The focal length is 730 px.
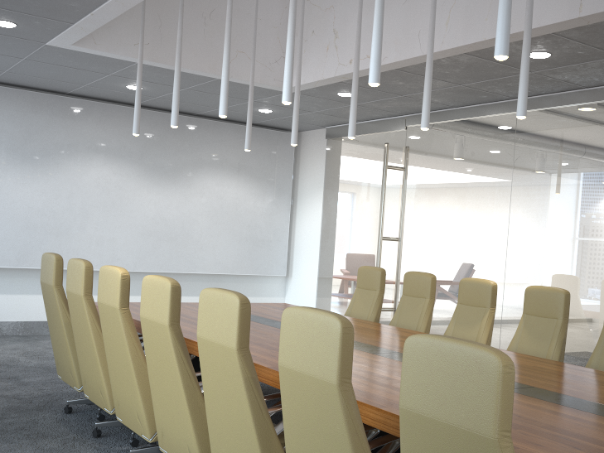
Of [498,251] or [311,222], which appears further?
[311,222]

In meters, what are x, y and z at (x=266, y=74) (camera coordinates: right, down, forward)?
(-0.43, -1.84, 9.00)

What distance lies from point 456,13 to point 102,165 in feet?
20.2

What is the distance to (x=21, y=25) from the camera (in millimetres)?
7132

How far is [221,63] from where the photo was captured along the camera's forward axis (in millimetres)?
8669

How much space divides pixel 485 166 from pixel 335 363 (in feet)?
22.7

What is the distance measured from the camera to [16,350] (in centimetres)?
933

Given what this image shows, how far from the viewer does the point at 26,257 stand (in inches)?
410

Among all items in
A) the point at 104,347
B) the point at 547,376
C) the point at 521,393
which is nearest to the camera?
the point at 521,393

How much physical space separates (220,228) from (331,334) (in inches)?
370

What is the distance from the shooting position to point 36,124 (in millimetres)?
10451

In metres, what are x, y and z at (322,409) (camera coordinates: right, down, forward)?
(0.08, 0.72, 2.85)

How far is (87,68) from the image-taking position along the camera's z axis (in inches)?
350

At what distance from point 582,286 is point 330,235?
4.79 metres

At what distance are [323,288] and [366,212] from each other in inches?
63.3

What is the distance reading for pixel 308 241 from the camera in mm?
12481

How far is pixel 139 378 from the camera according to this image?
4.79m

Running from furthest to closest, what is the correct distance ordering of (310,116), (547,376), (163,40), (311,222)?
1. (311,222)
2. (310,116)
3. (163,40)
4. (547,376)

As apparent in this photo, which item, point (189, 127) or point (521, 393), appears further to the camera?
point (189, 127)

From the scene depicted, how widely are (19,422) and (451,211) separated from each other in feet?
19.3

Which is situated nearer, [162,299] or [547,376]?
[162,299]

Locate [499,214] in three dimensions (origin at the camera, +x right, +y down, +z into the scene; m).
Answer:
(2.41, -0.14, 8.94)

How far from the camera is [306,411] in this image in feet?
9.70
